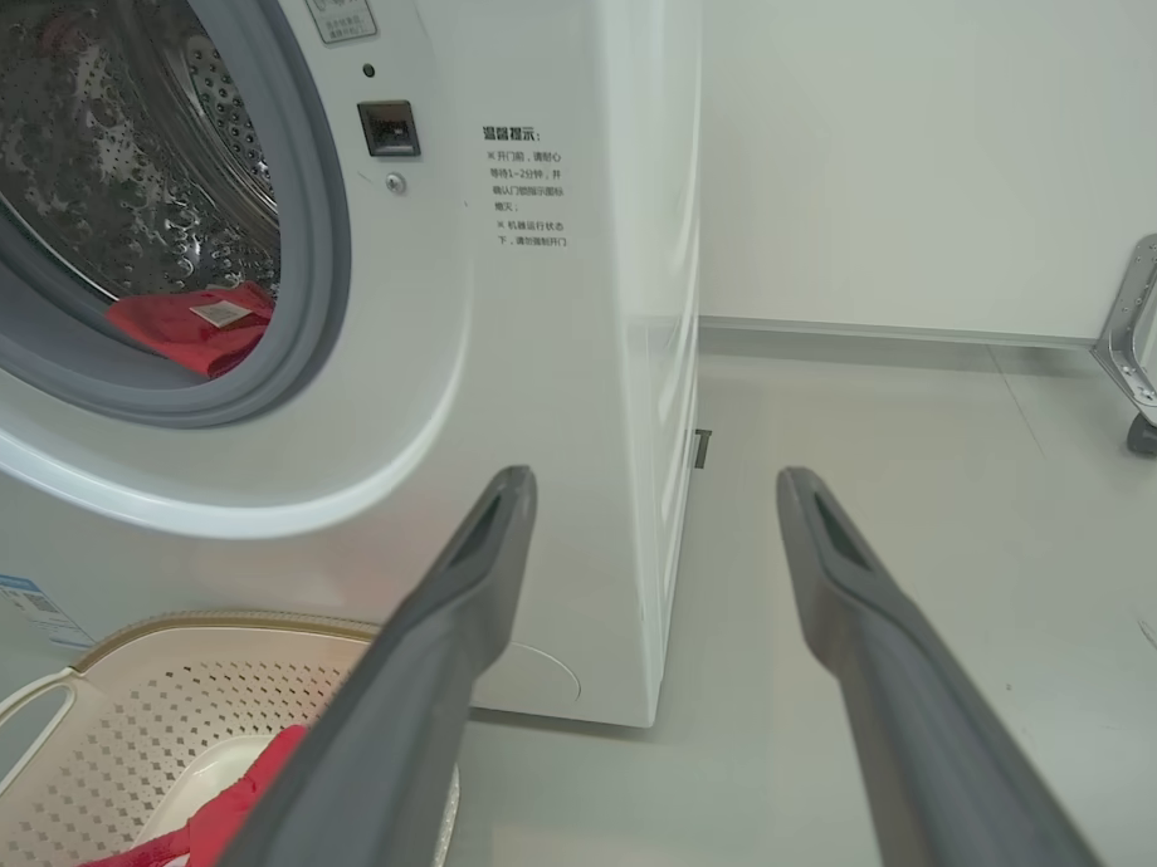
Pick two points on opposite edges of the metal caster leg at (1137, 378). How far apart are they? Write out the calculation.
Real span: about 22.8 cm
Edges: (1127, 265), (1145, 454)
Span in pixels = sqrt((1145 - 1127)^2 + (454 - 265)^2) = 190 px
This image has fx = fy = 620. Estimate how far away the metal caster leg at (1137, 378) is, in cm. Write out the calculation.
Distance = focal length * real span / span in pixels = 620 * 22.8 / 190 = 74.4 cm
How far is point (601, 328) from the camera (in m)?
0.25
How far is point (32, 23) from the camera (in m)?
0.43
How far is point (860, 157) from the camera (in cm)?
70.7
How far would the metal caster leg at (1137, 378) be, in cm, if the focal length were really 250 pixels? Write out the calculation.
Distance = focal length * real span / span in pixels = 250 * 22.8 / 190 = 30.0 cm
